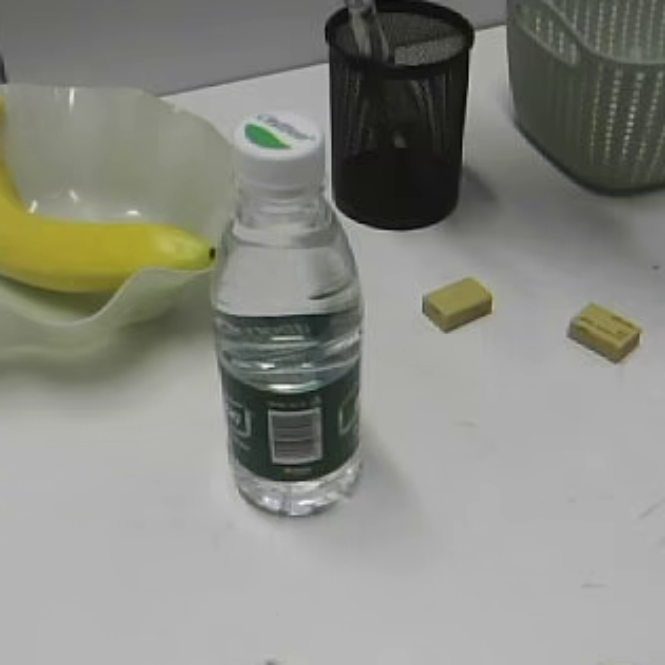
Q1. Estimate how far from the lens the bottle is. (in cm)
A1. About 36.1 centimeters

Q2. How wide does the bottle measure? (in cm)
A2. About 5.3 centimeters

